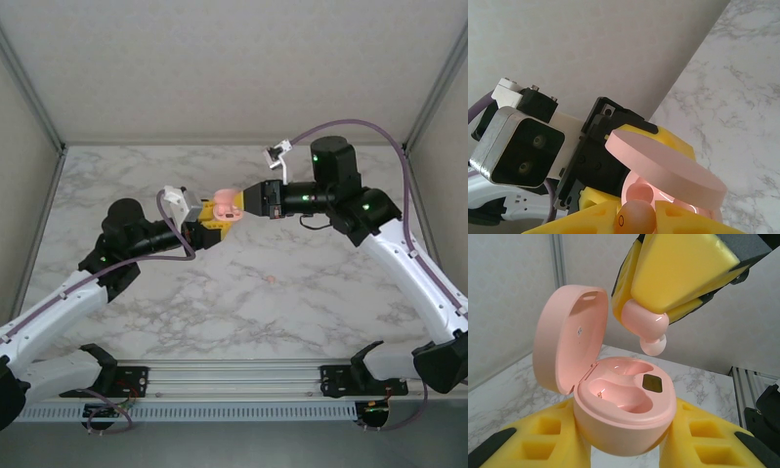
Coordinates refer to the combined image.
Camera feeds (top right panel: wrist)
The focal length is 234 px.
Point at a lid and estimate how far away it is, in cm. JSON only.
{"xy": [667, 168], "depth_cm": 8.1}
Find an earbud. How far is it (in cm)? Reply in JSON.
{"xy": [635, 222], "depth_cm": 7.7}
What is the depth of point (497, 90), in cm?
16.0
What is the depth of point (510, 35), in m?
0.560
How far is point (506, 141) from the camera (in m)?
0.127
